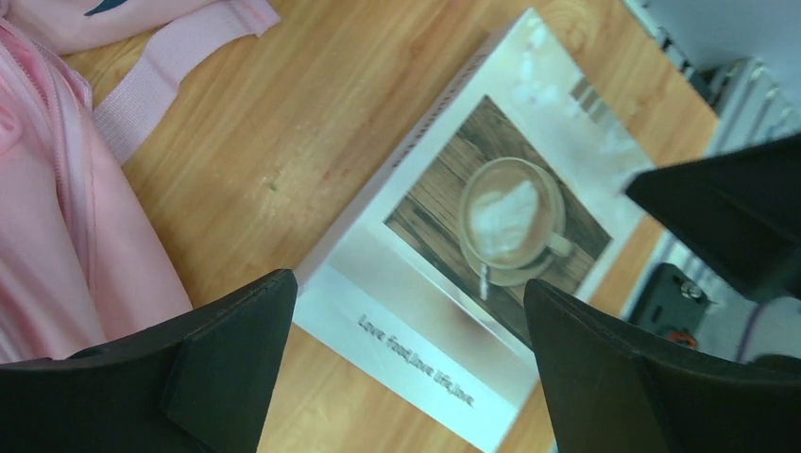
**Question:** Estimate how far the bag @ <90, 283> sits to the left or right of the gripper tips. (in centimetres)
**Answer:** My estimate is 13.5 centimetres left.

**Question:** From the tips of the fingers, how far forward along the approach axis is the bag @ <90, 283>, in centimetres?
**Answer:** The bag @ <90, 283> is 0.9 centimetres ahead.

